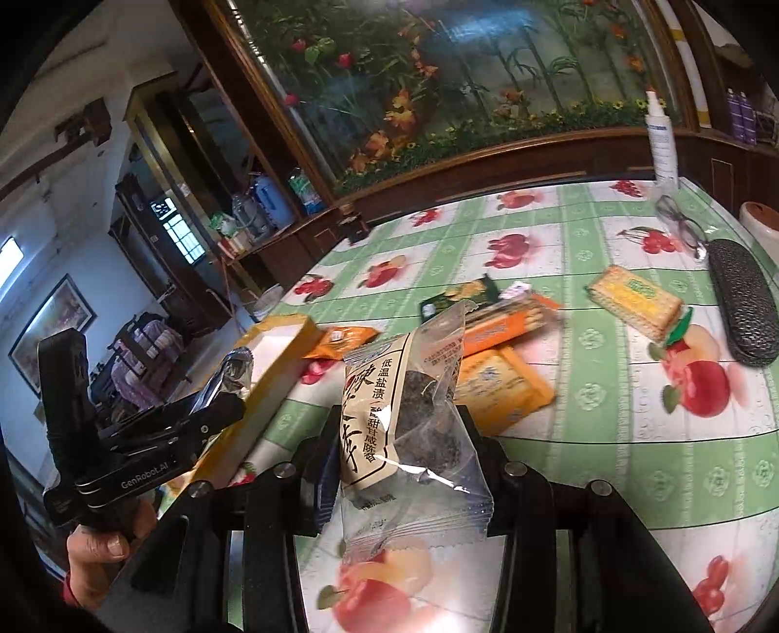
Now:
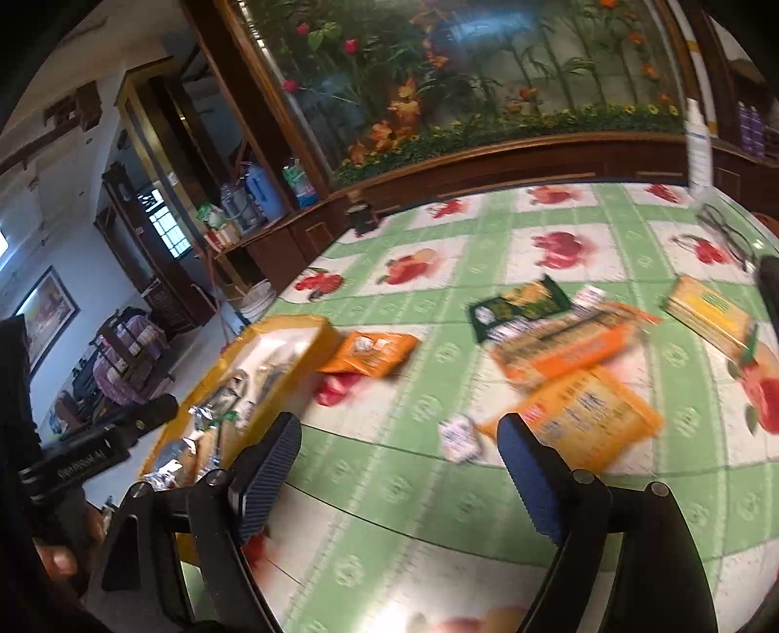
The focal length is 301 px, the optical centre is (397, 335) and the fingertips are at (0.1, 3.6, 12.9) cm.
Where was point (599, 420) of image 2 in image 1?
[491, 388]
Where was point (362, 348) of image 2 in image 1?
[335, 339]
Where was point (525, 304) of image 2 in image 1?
[460, 299]
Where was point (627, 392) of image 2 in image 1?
[530, 369]
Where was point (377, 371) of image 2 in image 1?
[341, 356]
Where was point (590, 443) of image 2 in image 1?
[478, 406]
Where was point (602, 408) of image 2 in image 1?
[496, 380]
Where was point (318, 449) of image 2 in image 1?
[296, 416]
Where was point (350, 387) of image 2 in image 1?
[326, 369]
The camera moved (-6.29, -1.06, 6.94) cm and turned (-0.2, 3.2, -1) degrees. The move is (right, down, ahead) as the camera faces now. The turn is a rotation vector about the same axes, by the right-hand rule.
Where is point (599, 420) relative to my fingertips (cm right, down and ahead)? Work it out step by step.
Same point in image 1: (491, 388)
Lens distortion: too large to triangulate
Estimated depth ≈ 14.2 cm
Right of the camera ≈ 11.8 cm
Down from the camera ≈ 5.0 cm
Offset = (right, down, depth) - fingertips = (11.8, 5.0, 14.2) - (0.1, 3.6, 12.9) = (11.7, 1.4, 1.3) cm
Between the fingers? no
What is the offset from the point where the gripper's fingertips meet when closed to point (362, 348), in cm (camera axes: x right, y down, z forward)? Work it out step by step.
Same point in image 1: (335, 339)
Lens distortion: small
Without the rotation = (335, 339) rotated by (0.2, -3.2, 1) degrees = (317, 337)
Parallax in x = 317 - 362 = -45 px
Pixels from centre = 317 - 397 = -80 px
Depth = (focal length × move right - pixels from centre × move ahead) / parallax = (301 × (-6.29) - (-80) × 6.94) / (-45) = (-1893.29 - (-555.2)) / (-45) = -1338.09 / (-45) = 29.7 cm
Right of the camera = (x - centre x) × depth / focal length = (362 - 397) × 29.7 / 301 = -3.5 cm
Down from the camera = (y - centre y) × depth / focal length = (348 - 335) × 29.7 / 301 = 1.3 cm
Offset = (right, down, depth) - fingertips = (-3.5, 1.3, 29.7) - (0.1, 3.6, 12.9) = (-3.6, -2.3, 16.8) cm
Between the fingers? no
